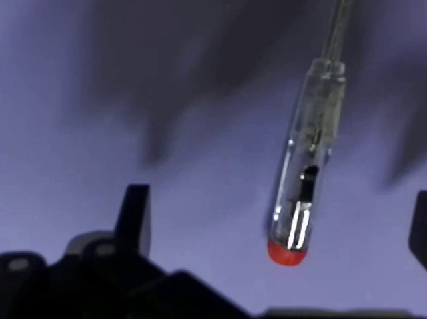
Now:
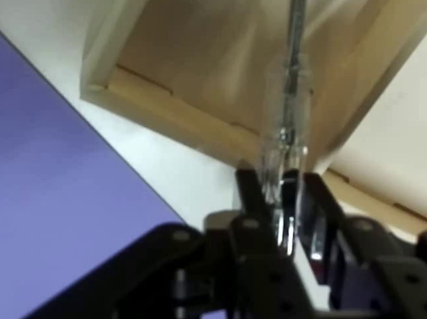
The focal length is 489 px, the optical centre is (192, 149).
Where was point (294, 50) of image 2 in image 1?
moved
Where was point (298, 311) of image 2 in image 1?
on the gripper
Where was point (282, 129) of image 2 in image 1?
moved
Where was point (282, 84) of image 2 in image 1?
moved
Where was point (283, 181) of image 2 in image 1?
moved
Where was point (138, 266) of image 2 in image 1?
on the gripper
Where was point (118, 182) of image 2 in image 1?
out of view
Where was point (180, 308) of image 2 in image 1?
on the gripper
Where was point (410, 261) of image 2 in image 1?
on the gripper
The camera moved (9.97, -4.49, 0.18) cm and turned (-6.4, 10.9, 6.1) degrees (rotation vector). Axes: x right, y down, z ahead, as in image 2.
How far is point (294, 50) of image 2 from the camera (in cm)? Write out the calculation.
Match in image 1: it moved, so can't triangulate
Estimated depth ≈ 15.7 cm
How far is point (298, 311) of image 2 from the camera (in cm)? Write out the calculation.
Match in image 1: it moves with the camera, so can't triangulate
Estimated depth ≈ 8.8 cm
